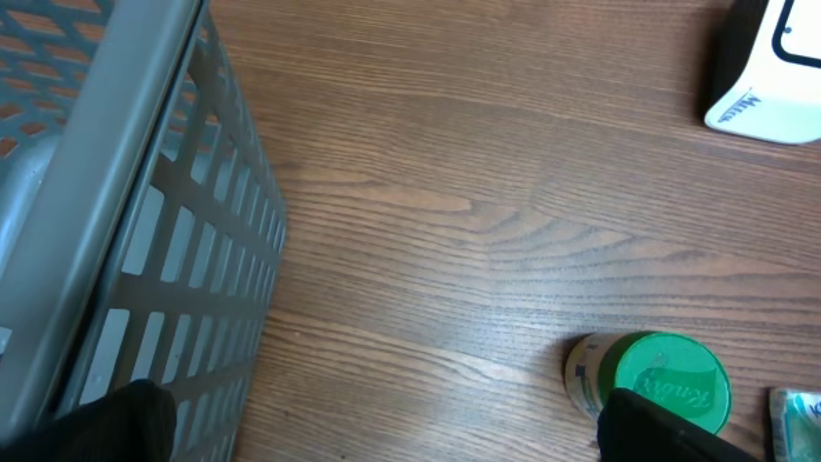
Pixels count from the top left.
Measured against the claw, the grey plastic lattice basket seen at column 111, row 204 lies left.
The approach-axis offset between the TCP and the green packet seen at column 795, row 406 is 16.0cm.
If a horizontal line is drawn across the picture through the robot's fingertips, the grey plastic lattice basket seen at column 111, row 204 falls above it.
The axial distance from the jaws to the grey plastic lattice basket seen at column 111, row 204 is 0.9cm.
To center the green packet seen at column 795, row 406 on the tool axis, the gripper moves 29.0cm to the right and 16.2cm down.
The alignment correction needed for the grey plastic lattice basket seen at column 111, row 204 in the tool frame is 5.0cm to the left and 4.3cm up.
